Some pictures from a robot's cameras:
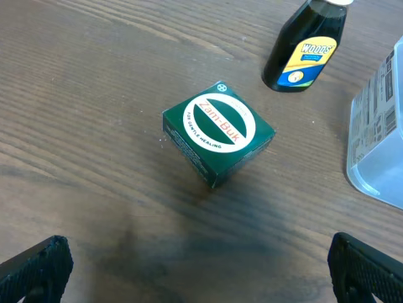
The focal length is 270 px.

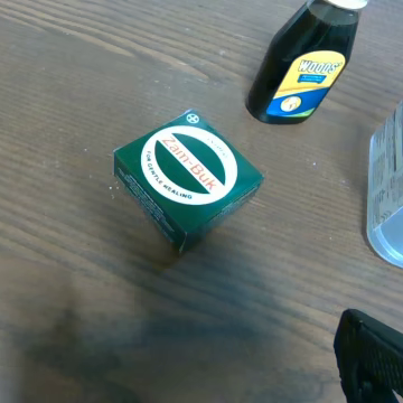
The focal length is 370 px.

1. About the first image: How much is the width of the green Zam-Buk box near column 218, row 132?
6.5 centimeters
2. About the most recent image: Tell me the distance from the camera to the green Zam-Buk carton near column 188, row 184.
20.2 centimeters
